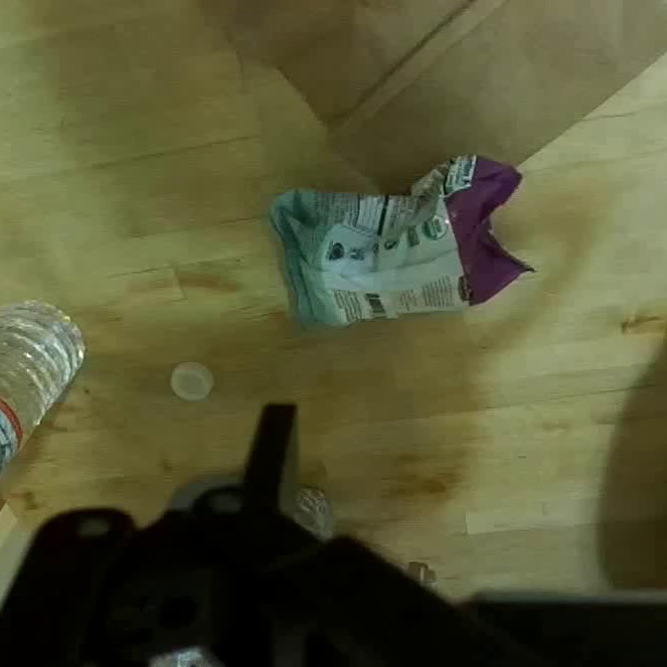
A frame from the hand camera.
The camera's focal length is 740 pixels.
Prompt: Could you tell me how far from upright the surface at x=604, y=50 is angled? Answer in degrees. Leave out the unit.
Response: 89

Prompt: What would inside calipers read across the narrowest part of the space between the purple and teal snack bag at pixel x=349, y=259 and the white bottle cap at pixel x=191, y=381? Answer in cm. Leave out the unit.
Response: 10.4

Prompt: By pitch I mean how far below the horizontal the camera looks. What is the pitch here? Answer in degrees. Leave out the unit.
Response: 58

